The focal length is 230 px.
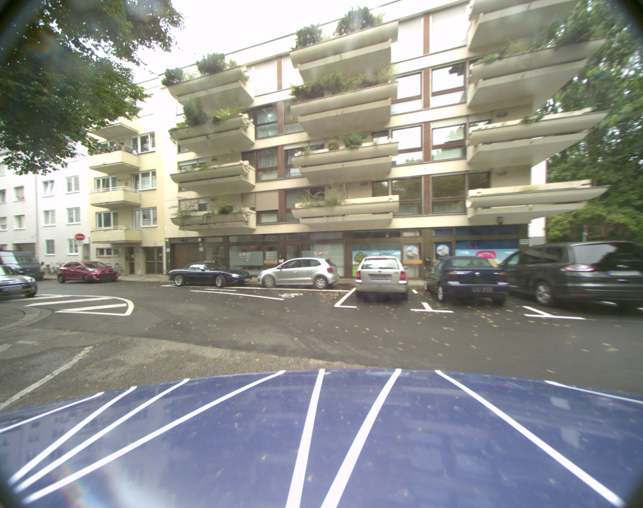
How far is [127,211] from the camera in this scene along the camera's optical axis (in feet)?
58.6

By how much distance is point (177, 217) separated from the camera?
46.6 feet

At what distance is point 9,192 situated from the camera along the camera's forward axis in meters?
23.0

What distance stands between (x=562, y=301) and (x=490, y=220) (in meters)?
6.51

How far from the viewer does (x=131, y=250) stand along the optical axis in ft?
60.1

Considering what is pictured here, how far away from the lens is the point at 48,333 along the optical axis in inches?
206

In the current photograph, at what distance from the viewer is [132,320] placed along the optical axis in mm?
6014

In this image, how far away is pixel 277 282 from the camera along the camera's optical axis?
33.9 ft

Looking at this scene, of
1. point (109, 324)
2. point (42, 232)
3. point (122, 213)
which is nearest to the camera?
point (109, 324)

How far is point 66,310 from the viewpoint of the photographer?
24.5 ft

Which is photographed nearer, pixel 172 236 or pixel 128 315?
pixel 128 315

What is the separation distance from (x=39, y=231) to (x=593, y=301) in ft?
123

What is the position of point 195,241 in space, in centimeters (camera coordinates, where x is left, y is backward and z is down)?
(908, -1612, -104)

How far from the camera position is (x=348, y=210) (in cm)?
1108

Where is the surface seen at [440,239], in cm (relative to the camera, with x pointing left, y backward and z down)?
(-608, -1163, -86)

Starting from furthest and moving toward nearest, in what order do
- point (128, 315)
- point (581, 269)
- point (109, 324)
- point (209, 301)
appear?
point (209, 301) → point (128, 315) → point (109, 324) → point (581, 269)

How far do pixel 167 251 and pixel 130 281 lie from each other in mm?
3083

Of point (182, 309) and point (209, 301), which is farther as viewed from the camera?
point (209, 301)

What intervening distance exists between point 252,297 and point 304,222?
197 inches

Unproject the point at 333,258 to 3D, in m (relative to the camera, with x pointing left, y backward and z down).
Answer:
(-0.63, -13.42, 0.10)

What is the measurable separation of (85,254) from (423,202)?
90.9ft

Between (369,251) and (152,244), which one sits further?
(152,244)

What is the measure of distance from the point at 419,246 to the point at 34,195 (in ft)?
114
